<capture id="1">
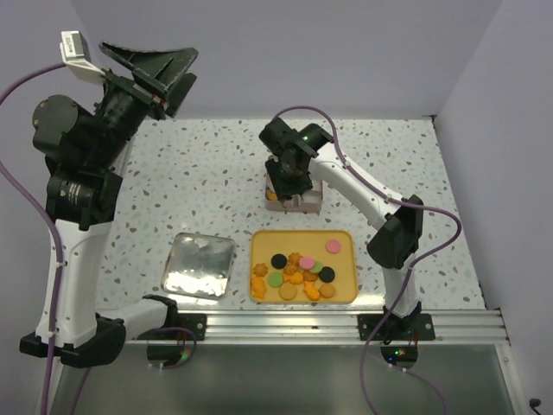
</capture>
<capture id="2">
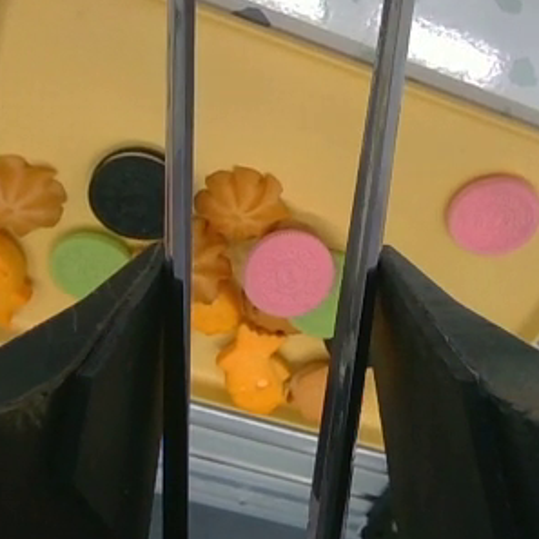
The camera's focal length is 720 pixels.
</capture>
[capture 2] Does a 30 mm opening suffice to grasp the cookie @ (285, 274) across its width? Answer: No
